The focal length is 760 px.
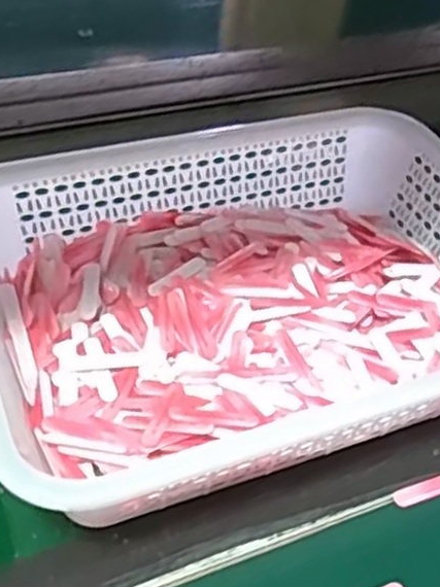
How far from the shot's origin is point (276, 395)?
0.452 m

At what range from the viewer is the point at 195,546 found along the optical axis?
0.394m

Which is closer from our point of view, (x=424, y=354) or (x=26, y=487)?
(x=26, y=487)

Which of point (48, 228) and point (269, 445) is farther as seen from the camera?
point (48, 228)

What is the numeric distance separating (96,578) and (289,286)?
0.226 meters

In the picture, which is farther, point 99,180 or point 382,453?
point 99,180

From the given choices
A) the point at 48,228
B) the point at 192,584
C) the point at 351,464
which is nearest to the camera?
the point at 192,584

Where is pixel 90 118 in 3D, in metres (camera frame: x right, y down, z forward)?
(-0.118, -0.159, 0.705)

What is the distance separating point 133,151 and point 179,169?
3.7cm

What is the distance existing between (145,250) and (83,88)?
288 mm

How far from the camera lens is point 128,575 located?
380mm

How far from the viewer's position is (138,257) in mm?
529

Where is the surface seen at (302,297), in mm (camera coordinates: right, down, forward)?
(56, 2, 507)

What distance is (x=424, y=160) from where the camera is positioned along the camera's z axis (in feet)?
1.870

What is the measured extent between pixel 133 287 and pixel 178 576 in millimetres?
198

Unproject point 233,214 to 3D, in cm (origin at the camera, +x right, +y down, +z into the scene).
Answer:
(1.0, -5.8, 56.4)

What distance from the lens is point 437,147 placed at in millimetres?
559

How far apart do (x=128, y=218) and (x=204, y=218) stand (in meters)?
0.055

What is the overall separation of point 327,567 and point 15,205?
30.7 cm

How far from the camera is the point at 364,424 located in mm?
426

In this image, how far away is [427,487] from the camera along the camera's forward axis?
1.412 ft

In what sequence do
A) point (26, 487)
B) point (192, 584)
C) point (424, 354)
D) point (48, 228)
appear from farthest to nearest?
point (48, 228)
point (424, 354)
point (192, 584)
point (26, 487)

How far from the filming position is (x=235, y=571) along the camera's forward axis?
387mm
